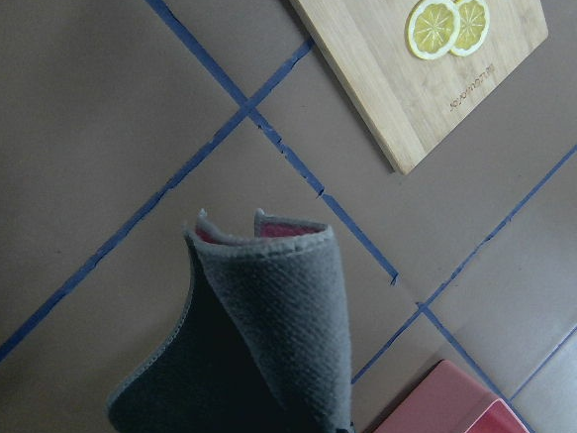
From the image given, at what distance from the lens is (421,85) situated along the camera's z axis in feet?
1.551

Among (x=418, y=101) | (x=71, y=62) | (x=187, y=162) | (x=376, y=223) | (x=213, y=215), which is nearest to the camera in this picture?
(x=71, y=62)

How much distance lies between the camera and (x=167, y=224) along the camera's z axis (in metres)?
0.424

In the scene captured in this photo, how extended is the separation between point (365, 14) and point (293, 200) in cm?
18.9

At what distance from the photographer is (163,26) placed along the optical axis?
14.04 inches

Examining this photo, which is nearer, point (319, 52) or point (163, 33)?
point (163, 33)

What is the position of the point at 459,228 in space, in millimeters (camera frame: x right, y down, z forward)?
(227, 16, 610)

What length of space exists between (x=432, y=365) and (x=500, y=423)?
0.230 metres

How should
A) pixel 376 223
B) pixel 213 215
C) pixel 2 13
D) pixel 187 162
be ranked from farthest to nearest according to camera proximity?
pixel 376 223 → pixel 213 215 → pixel 187 162 → pixel 2 13

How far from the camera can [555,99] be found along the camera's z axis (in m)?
0.594

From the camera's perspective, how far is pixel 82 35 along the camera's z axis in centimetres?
33.5

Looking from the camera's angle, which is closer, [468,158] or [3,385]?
[3,385]

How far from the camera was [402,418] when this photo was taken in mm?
688

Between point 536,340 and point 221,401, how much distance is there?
0.830m

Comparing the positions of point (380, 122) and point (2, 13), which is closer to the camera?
point (2, 13)

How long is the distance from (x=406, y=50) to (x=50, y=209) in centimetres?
35.3

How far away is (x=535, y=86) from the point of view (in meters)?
0.567

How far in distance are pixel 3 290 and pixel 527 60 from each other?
597mm

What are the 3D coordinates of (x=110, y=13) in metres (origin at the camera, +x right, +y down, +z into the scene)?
(-0.131, -0.149, 0.337)

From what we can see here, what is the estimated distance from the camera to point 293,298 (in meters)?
0.126

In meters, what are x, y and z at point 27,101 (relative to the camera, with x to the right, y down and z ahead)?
(-0.191, -0.084, 0.336)

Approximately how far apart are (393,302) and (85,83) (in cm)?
44.6

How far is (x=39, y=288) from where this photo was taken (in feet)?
1.294
